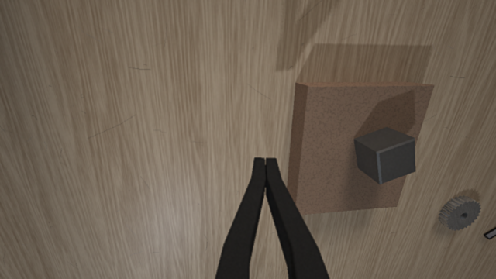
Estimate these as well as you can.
Query: Quick one: fingertip distance to the gear, in millimetres?
Result: About 334 millimetres straight-line.
Query: Quick check: fingertips to the box at x=332, y=141, along the approach axis, how far, in millimetres?
Result: 50 millimetres along the approach axis.
Query: gap between jaw tips and the cube at x=385, y=154, in millimetres?
Result: Approximately 106 millimetres.
Query: gap between jaw tips and the spot at x=404, y=213, in millimetres?
Result: Estimated at 272 millimetres.
Query: Is the spot at x=278, y=20 less than 300 millimetres from where the fingers end?
Result: yep
Query: Distance from the jaw tips to the spot at x=453, y=242 along the approach axis, in millimetres?
Result: About 76 millimetres along the axis.
Query: What's the sideways correction so the jaws line up with the box at x=332, y=141, in millimetres?
Result: Best guess: 69 millimetres right.
Query: I'm aiming for the spot at x=453, y=242: left or right from here?
Result: From what I can see, right.
